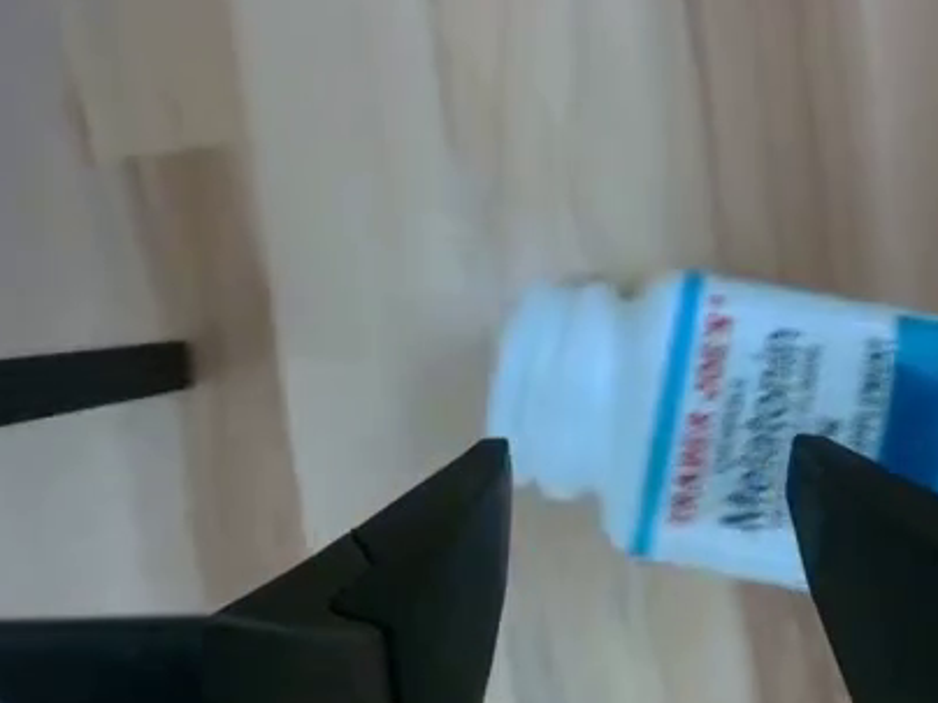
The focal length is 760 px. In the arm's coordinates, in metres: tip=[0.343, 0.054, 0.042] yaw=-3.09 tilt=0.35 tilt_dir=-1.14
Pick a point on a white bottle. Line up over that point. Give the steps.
White bottle: pixel (662, 383)
Going straight down, the gripper lands at: (655, 449)
Gap right in the image ≈ 0.002 m
Gap up in the image ≈ 0.011 m
Image right, in the arm's axes = (cos(yaw), sin(yaw)) = (cos(-3.09), sin(-3.09)) = (-0.999, -0.052)
Image up, in the arm's axes = (-sin(yaw), cos(yaw)) = (0.052, -0.999)
Move = gap right × image right + gap up × image up = 0.002 × (-0.999, -0.052) + 0.011 × (0.052, -0.999) = (-0.001, -0.011) m
New position = tip + move = (0.343, 0.054) + (-0.001, -0.011) = (0.342, 0.043) m
Length of the move = √((-0.001)² + (-0.011)²) = 0.011 m
Lined up already (within 0.02 m)? 0.011 < 0.02, so yes
